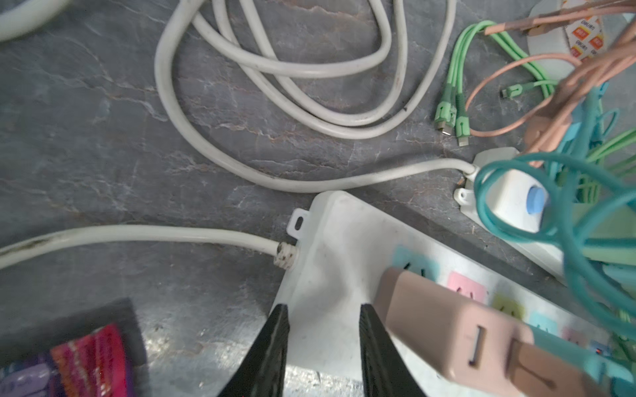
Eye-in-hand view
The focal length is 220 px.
Query: Give the along-axis distance from the fingertip plane to the long power strip at (352, 240). Tell me briefly.
Result: Looks like 25 mm.
Query: Compute the lateral displacement of the long power strip at (352, 240) from the center of the fingertips. Tell me briefly.
Result: About 15 mm to the right.
Query: For the shorter power strip at (517, 196), what's the left/right correction for the gripper? Tell me briefly.
Result: I'd say 142 mm to the right.
Query: From the hand camera, give the shorter power strip at (517, 196)'s vertical offset from the gripper centerline. Tell me briefly.
Result: Moving 14 mm up aligns it.
Query: In the approach direction, what's the distance between the fingertips and the shorter power strip at (517, 196)? Tell me briefly.
Result: 79 mm from the fingertips.
